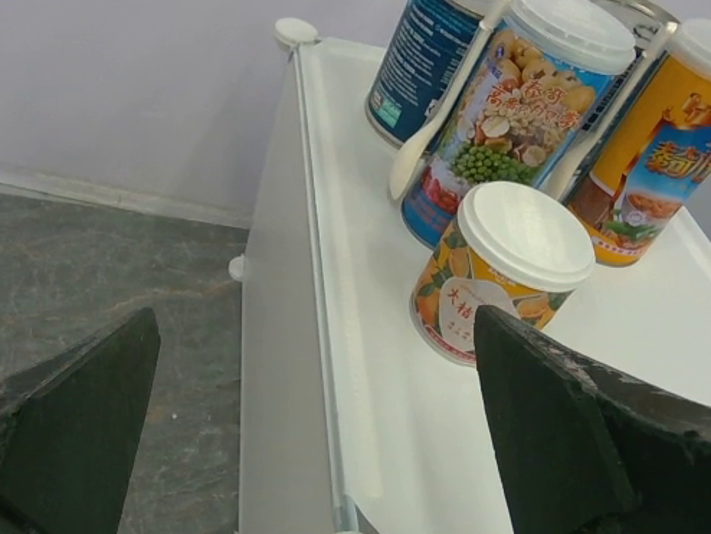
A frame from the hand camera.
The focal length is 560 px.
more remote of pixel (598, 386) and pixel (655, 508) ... pixel (598, 386)
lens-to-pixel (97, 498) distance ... 11 centimetres
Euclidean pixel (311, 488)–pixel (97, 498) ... 16 centimetres
